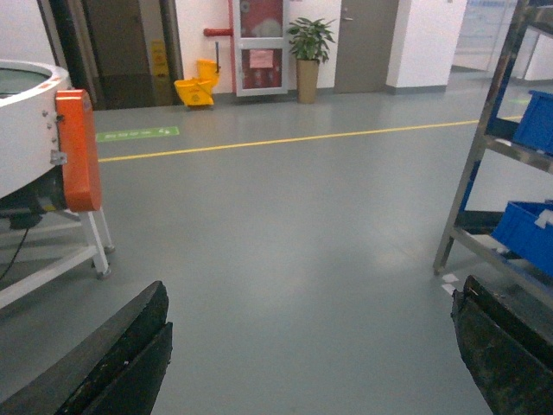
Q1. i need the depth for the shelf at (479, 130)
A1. Looks like 1.30 m.

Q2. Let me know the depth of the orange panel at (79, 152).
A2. It's 1.21 m away.

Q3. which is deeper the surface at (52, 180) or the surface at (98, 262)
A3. The more distant is the surface at (98, 262).

